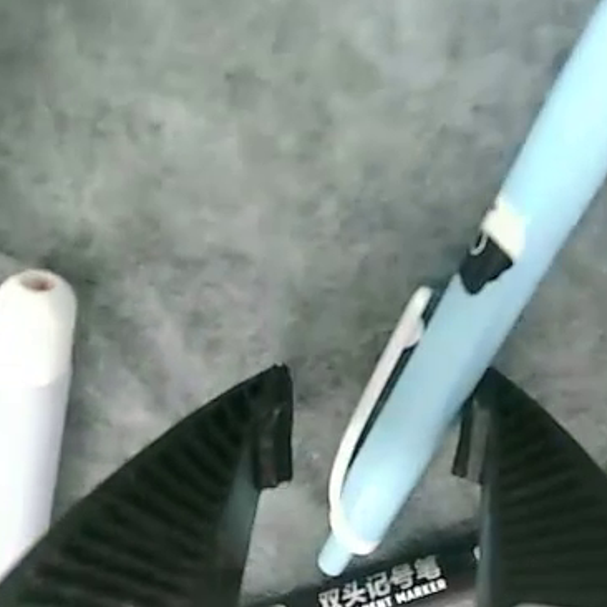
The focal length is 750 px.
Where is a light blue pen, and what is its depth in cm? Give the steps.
Pixel: (445, 342)
Endpoints: (499, 191), (568, 234)
Size in pixels = √((568 - 499)² + (234 - 191)²) = 81 px
Physical size ≈ 1.1 cm
Depth = focal length × physical size / size in pixels = 750 × 1.1 / 81 = 10.2 cm
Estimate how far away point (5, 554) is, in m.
0.131
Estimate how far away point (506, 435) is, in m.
0.106
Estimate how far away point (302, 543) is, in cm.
13.8
